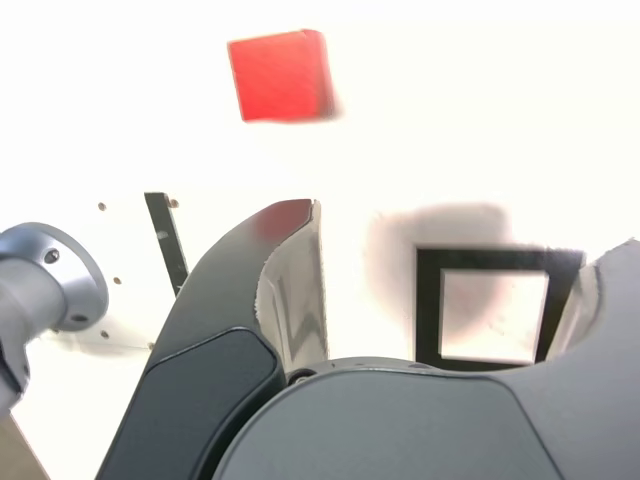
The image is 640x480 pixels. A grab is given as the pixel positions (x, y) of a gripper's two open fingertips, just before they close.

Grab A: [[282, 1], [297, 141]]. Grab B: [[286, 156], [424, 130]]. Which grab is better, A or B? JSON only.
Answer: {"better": "A", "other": "misses"}

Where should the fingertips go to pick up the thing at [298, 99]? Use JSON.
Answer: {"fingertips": [[230, 84], [345, 70]]}

